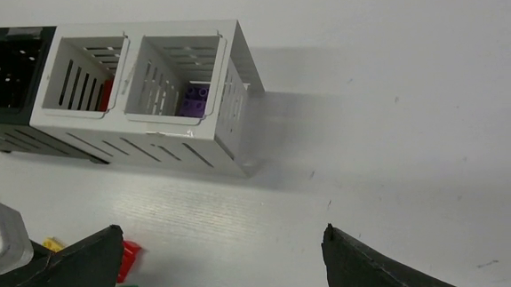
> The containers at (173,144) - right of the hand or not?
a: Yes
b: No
b
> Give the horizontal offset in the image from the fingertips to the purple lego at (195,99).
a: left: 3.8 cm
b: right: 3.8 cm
a
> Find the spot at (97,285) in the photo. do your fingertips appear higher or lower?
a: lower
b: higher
b
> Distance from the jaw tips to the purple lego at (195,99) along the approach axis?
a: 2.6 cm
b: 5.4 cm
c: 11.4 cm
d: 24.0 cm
d
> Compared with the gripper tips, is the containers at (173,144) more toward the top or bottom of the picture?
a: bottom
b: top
b
